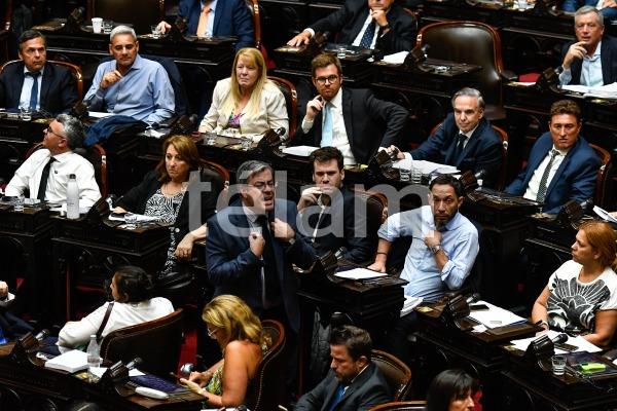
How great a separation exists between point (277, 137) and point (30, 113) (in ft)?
5.78

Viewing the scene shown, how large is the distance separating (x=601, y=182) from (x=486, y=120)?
1022mm

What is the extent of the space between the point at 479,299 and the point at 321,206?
4.60ft

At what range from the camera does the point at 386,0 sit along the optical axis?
1627 cm

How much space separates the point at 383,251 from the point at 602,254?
5.63ft

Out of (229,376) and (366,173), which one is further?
(366,173)

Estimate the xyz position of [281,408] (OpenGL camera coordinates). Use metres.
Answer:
(-0.12, -0.86, -11.59)

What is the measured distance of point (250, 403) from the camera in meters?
10.5

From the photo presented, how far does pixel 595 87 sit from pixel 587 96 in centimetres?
19

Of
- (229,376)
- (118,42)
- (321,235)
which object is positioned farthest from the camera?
(118,42)

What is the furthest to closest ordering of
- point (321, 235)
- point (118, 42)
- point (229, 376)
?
1. point (118, 42)
2. point (321, 235)
3. point (229, 376)

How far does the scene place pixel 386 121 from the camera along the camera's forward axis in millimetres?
14594

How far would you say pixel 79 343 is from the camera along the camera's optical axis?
1159cm

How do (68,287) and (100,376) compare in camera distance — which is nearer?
(100,376)

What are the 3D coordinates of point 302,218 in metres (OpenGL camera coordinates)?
(-0.03, -0.06, -12.89)

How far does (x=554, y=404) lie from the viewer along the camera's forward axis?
10.1m

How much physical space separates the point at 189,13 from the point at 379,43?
1.51 m

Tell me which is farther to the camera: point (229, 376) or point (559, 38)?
point (559, 38)

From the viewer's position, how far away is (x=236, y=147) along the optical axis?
14508 mm

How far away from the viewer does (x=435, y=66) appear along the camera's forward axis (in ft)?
49.9

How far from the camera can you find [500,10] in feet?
54.3

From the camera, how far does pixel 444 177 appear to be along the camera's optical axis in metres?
12.1

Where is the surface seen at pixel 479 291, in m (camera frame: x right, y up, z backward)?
(0.77, -0.38, -12.24)
